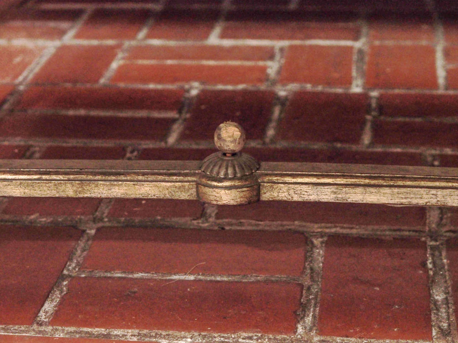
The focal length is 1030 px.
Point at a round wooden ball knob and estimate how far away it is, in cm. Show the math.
Position in the image: (230, 137)
Opposite edges: (226, 122), (233, 153)
Span in pixels = √((233 - 226)² + (153 - 122)²) = 32 px
Actual span ≈ 2.5 cm
Distance from the camera = focal length × actual span / span in pixels = 1030 × 2.5 / 32 = 80.5 cm
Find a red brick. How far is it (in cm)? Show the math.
Position in the image: (179, 305)
Opposite edges: (62, 303), (298, 307)
Span in pixels = √((298 - 62)² + (307 - 303)²) = 236 px
Actual span ≈ 19.1 cm
Distance from the camera = focal length × actual span / span in pixels = 1030 × 19.1 / 236 = 83.4 cm
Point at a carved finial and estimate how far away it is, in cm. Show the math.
Position in the image: (229, 154)
Opposite edges: (228, 178), (230, 122)
Span in pixels = √((230 - 228)² + (178 - 122)²) = 56 px
Actual span ≈ 4.5 cm
Distance from the camera = focal length × actual span / span in pixels = 1030 × 4.5 / 56 = 82.8 cm
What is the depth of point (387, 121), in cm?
108.7
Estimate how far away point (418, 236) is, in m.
0.901
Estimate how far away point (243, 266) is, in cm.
87.3
